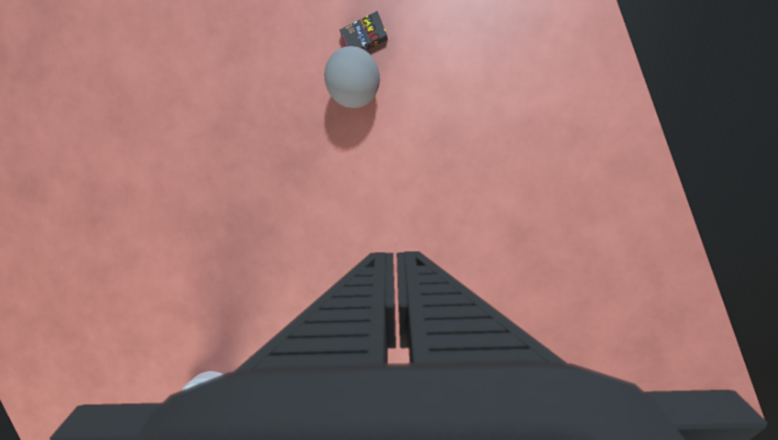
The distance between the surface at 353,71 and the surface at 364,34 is 0.09 meters.
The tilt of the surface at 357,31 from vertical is 90°.
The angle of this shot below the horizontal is 82°.
